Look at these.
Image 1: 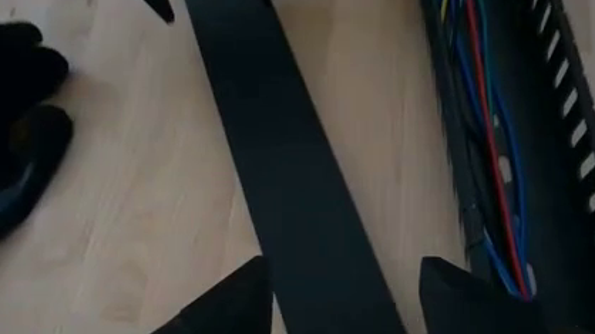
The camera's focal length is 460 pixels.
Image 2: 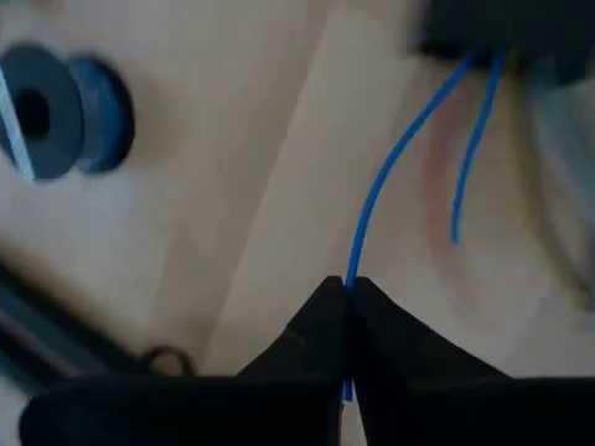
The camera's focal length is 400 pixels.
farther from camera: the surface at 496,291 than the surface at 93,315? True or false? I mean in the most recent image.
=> false
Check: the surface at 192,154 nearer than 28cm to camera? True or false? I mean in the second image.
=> true
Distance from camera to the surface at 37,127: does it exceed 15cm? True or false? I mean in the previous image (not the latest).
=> true
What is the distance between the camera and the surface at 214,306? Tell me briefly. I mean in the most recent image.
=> I'd estimate 21.9cm.
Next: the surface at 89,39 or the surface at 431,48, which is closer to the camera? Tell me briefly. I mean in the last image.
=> The surface at 431,48 is nearer the lens.
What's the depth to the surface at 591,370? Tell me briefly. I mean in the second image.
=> The camera is 15.1cm from the surface at 591,370.
